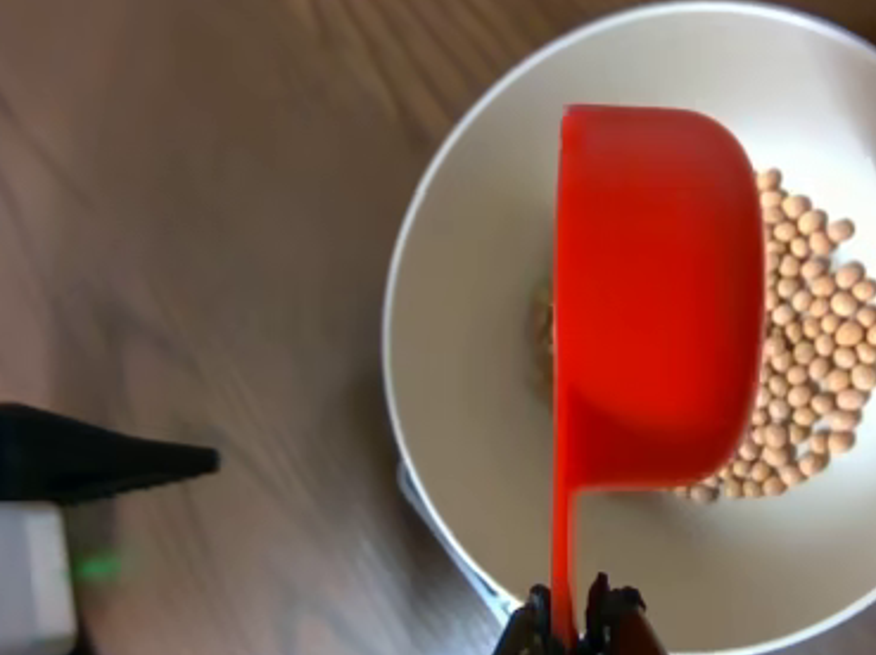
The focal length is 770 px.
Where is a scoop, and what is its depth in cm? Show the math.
Location: (661, 224)
Opposite edges: (555, 375), (755, 377)
Apparent size = √((755 - 555)² + (377 - 375)²) = 200 px
Real size ≈ 2.6 cm
Depth = focal length · real size / apparent size = 770 · 2.6 / 200 = 10.0 cm
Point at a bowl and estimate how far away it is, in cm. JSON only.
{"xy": [756, 570], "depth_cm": 21.8}
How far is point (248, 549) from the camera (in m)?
0.406
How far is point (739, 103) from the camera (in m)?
0.224
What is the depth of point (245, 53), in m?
0.409
